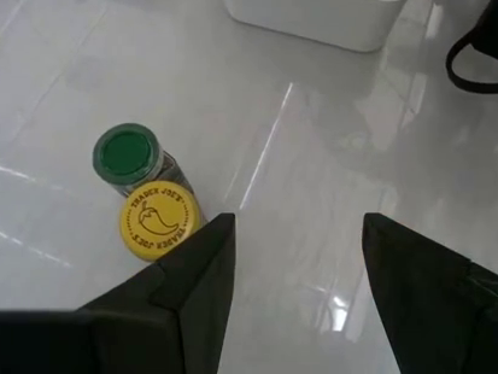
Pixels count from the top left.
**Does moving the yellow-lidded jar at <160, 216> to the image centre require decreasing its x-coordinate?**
No

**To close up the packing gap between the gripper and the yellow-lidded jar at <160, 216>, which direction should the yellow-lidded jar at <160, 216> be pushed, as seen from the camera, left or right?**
Right

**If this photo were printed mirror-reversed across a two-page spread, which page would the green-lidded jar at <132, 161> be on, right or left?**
Right

